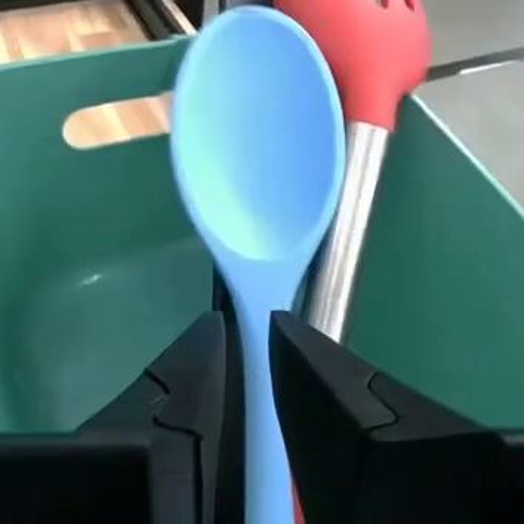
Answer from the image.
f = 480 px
Operator: Along the direction of approach, how far does the blue spoon lie ahead of the tips? I need it in mm.
Robot: 63 mm
